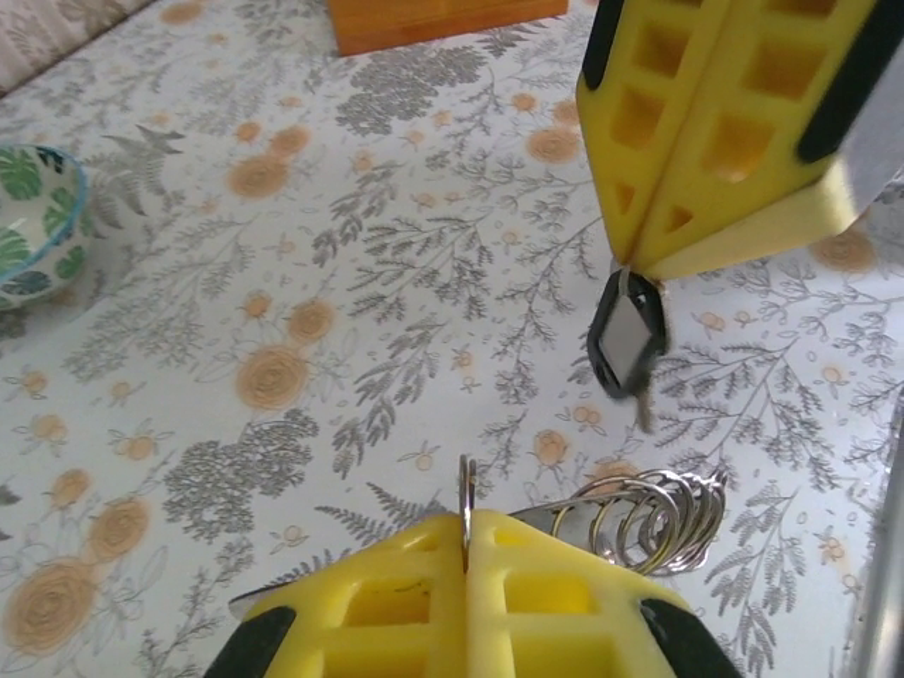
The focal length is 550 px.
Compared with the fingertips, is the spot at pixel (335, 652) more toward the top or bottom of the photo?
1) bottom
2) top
1)
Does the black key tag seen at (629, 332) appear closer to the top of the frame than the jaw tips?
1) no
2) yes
2)
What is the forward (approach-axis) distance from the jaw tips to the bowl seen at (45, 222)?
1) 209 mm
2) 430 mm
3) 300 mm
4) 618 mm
3)
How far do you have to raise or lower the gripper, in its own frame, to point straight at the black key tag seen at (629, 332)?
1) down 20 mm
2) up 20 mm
2)
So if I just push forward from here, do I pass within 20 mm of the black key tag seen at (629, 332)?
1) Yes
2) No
2)
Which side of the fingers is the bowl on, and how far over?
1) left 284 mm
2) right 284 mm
1)
